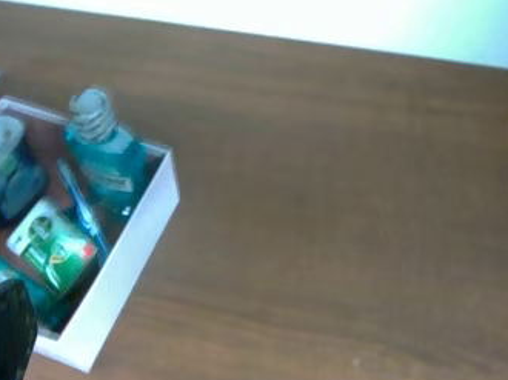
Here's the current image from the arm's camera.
The axial distance from the jaws to the blue mouthwash bottle at [105, 146] is 0.308 m.
Compared with the jaws, the green soap packet at [48, 240] is off to the left.
The sideways correction needed to align the end effector with the blue mouthwash bottle at [105, 146] is 0.147 m to the left.
The range from the camera to the green soap packet at [48, 240] is 0.475 m.
